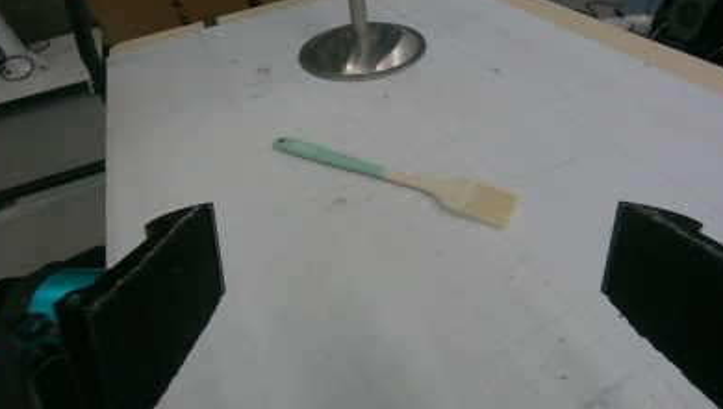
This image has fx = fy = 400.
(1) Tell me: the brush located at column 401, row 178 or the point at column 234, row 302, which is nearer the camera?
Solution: The point at column 234, row 302.
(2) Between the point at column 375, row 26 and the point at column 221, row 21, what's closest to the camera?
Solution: The point at column 375, row 26.
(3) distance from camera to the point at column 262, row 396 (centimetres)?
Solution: Roughly 20.3 centimetres.
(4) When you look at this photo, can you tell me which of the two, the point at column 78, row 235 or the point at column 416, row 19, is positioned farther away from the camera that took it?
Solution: The point at column 78, row 235.
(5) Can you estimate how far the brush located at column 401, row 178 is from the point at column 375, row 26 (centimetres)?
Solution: Roughly 26.8 centimetres.
